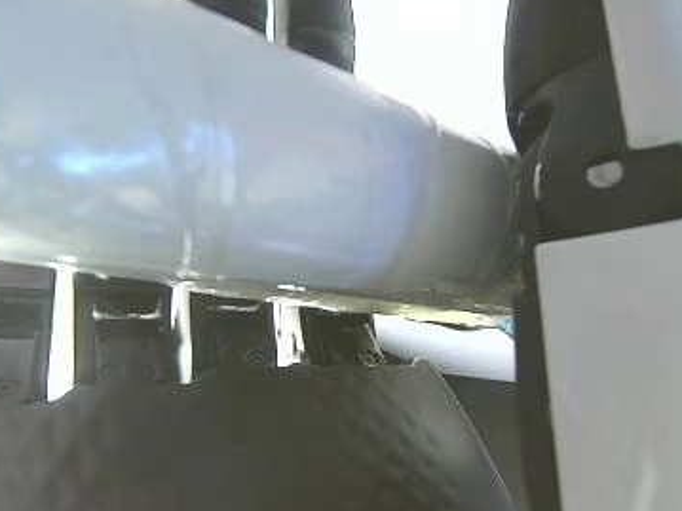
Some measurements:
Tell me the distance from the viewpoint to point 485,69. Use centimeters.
Looks like 17.6 centimeters.
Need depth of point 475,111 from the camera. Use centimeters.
Maybe 19.5 centimeters.
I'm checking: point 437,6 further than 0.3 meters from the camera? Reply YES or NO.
NO.
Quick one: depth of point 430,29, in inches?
Approximately 6.5 inches.
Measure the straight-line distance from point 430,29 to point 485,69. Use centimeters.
My estimate is 2.2 centimeters.
